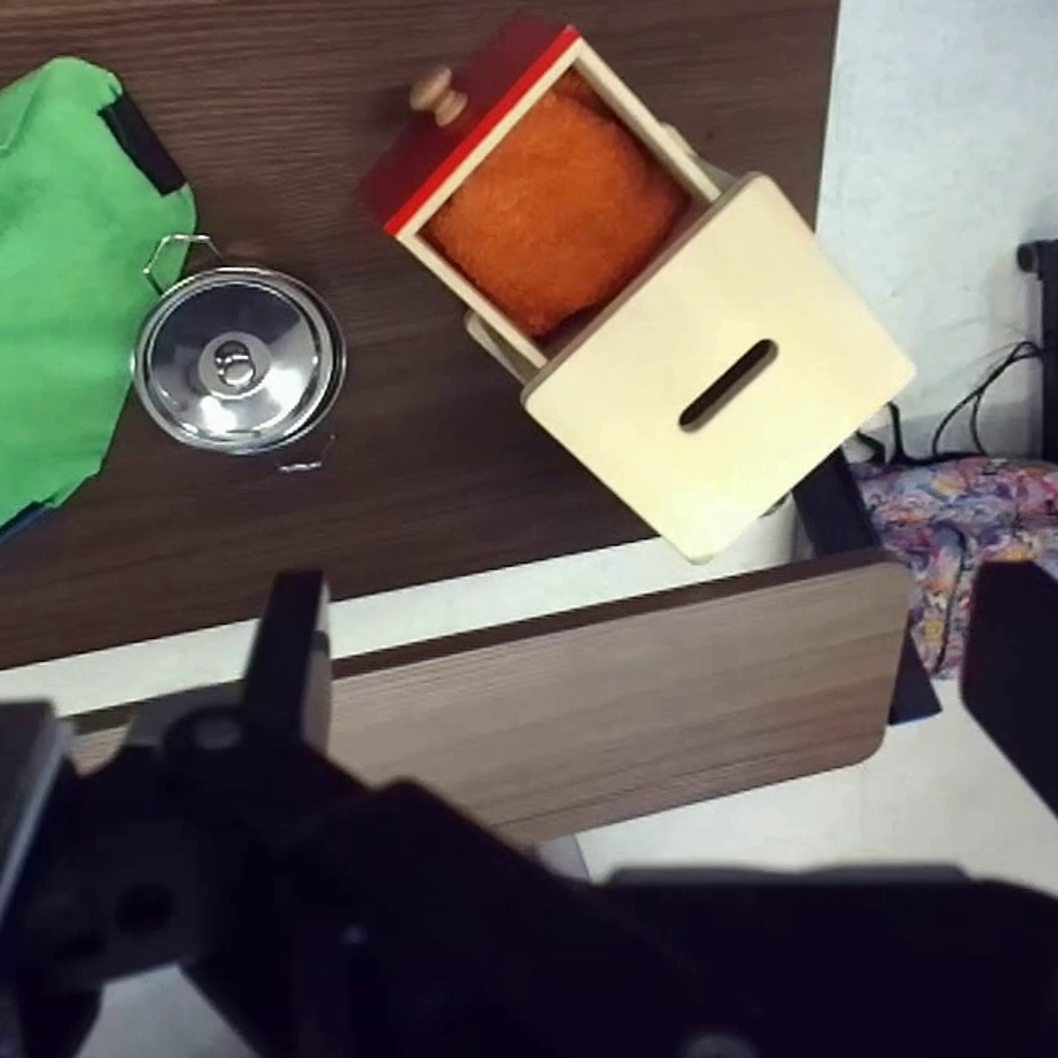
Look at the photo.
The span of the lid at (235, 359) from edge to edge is 9.9 centimeters.
